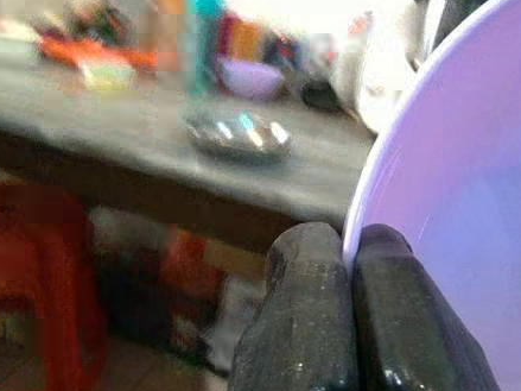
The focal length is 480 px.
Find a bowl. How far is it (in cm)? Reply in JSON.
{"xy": [249, 80], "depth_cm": 97.9}
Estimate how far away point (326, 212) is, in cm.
51.6
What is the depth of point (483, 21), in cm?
8.0
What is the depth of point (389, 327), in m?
0.063
